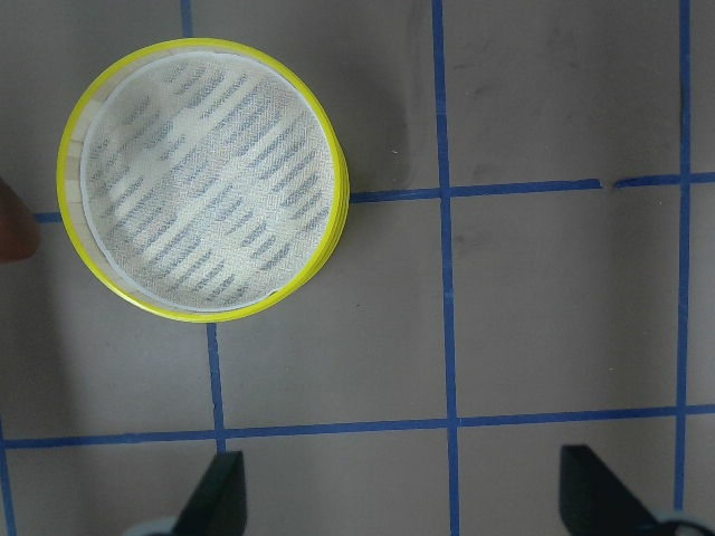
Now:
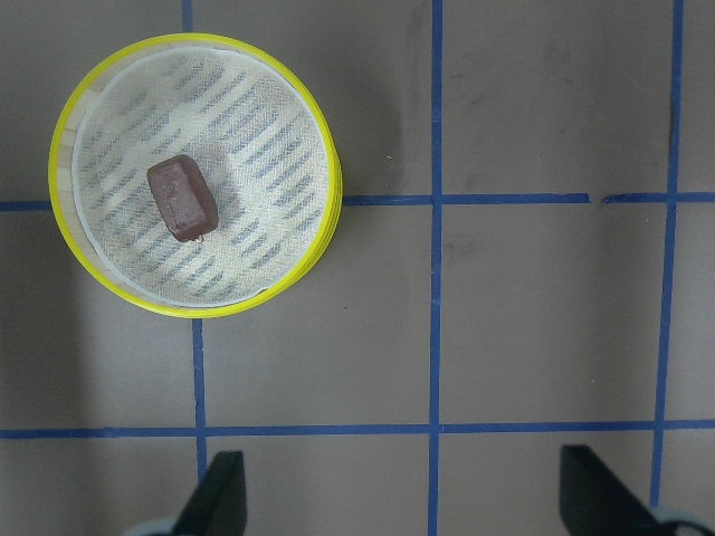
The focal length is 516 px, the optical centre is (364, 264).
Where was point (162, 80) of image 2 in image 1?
[164, 87]
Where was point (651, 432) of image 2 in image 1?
[674, 418]
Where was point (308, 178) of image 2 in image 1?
[314, 177]
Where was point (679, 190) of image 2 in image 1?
[693, 171]
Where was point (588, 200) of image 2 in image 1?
[599, 185]
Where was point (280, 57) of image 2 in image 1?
[281, 57]
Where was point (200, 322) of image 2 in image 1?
[214, 325]
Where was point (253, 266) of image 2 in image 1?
[263, 268]
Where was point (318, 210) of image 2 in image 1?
[326, 209]
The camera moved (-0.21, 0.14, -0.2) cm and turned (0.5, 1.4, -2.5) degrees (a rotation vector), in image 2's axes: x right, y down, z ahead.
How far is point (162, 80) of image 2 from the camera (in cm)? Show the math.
In image 1: (164, 87)
Lens distortion: small
Corrected for the turn = (164, 87) rotated by (-0.5, -1.4, 2.5) degrees = (158, 81)
Parallax in x = 158 − 162 = -4 px, too small to triangulate
Depth ≈ 40.8 cm
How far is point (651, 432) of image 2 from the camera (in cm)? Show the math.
In image 1: (674, 418)
Lens distortion: small
Corrected for the turn = (674, 418) rotated by (-0.5, -1.4, 2.5) degrees = (651, 434)
Parallax in y = 434 − 432 = 2 px, too small to triangulate
Depth ≈ 54.2 cm
